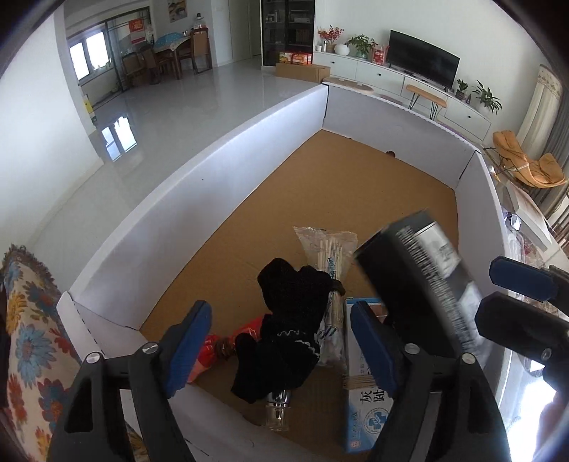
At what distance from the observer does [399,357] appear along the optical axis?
0.210ft

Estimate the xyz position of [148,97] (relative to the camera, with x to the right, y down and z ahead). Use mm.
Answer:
(-1865, -2142, 2176)

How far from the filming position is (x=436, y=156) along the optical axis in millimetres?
290

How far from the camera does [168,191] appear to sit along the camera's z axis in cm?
15.7

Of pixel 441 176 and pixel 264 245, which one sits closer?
pixel 264 245

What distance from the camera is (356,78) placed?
2.003 m

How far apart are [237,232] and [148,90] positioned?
400.6cm

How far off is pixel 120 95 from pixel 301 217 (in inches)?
195.47

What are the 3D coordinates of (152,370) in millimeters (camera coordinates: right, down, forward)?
(-42, 42, 56)

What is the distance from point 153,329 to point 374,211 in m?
0.299

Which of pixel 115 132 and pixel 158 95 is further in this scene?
pixel 158 95

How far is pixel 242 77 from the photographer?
7.392ft

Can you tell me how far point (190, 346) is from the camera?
8.2 centimetres

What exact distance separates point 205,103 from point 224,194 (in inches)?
82.47

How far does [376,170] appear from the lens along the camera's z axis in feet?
1.046

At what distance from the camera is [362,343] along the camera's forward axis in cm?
9.0

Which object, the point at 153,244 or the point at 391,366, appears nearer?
the point at 391,366
